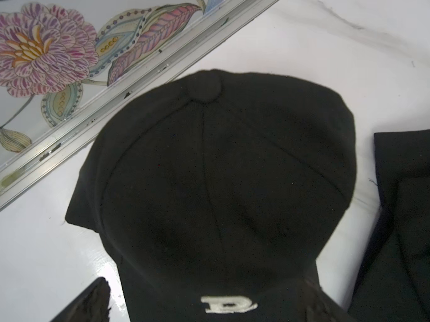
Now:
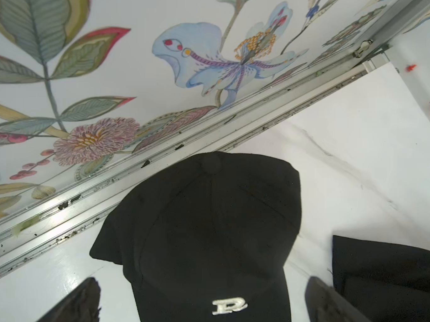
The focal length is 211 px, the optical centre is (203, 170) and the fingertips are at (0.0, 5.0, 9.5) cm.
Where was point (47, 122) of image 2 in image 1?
out of view
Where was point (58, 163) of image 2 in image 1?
[7, 91]
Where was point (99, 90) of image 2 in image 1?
out of view
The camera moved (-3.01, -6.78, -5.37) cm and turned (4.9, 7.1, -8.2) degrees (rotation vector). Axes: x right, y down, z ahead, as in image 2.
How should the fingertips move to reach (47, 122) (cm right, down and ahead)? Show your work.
Match in image 1: out of view, so can't triangulate
Estimated depth ≈ 15.9 cm
Right of the camera = (x − centre x) × depth ÷ focal length = (47 − 203) × 15.9 ÷ 211 = -11.8 cm
Down from the camera = (y − centre y) × depth ÷ focal length = (122 − 170) × 15.9 ÷ 211 = -3.6 cm
Offset = (right, down, depth) − fingertips = (-11.8, -3.6, 15.9) − (0.0, 5.0, 9.5) = (-11.8, -8.6, 6.4) cm
Between the fingers? no
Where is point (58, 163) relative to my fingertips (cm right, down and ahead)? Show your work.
Match in image 1: (7, 91)
Lens distortion: small
Corrected for the turn = (7, 91) rotated by (-4.9, -7.1, 8.2) degrees = (-25, 71)
Disparity in y = 71 − 163 = -92 px
Pixels from centre = 71 − 170 = -99 px
Depth = (focal length × move down − pixels from centre × move ahead) ÷ disparity = (211 × (-6.78) − (-99) × (-5.37)) ÷ (-92) = (-1430.58 − 531.63) ÷ (-92) = -1962.21 ÷ (-92) = 21.3 cm
Right of the camera = (x − centre x) × depth ÷ focal length = (58 − 203) × 21.3 ÷ 211 = -14.6 cm
Down from the camera = (y − centre y) × depth ÷ focal length = (163 − 170) × 21.3 ÷ 211 = -0.7 cm
Offset = (right, down, depth) − fingertips = (-14.6, -0.7, 21.3) − (0.0, 5.0, 9.5) = (-14.6, -5.7, 11.8) cm
Between the fingers? no
